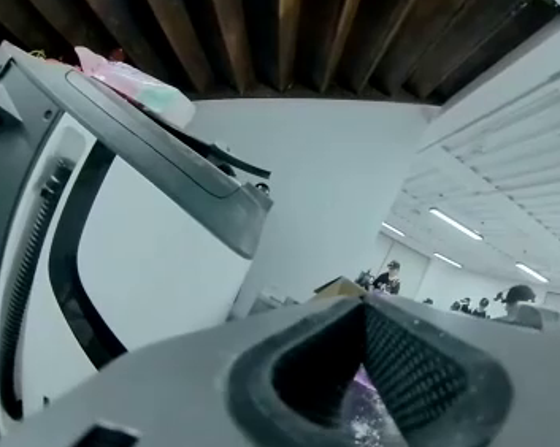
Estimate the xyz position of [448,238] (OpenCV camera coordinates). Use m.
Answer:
(3.413, 0.440, 4.175)

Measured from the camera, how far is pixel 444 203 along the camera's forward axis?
3330 mm

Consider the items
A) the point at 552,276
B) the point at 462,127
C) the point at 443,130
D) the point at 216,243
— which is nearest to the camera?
the point at 216,243

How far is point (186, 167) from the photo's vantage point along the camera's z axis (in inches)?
15.03

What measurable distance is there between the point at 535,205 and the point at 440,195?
58.11 inches

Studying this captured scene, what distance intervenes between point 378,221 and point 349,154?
54.0cm

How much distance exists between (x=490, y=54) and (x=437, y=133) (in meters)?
0.939

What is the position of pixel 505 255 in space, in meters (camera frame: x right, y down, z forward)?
(4.647, 0.939, 3.668)

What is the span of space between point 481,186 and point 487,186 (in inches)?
3.63

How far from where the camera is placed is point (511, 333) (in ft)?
0.175

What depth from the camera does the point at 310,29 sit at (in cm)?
100.3

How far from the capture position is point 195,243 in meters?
0.372

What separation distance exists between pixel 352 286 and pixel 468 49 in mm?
1523

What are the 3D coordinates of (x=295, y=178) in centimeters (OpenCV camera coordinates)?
(10.0, -30.3, 161.5)

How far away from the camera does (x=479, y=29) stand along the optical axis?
2.255 feet

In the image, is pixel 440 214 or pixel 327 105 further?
pixel 440 214

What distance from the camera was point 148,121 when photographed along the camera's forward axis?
0.392 meters

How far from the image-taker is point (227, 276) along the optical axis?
0.432 m

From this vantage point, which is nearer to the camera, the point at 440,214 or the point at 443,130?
the point at 443,130

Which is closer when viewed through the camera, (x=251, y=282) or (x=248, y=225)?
(x=248, y=225)

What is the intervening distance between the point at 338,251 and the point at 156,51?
1726 mm

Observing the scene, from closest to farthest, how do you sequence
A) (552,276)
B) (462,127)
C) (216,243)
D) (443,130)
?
(216,243)
(462,127)
(443,130)
(552,276)

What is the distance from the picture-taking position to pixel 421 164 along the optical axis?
268.5 centimetres
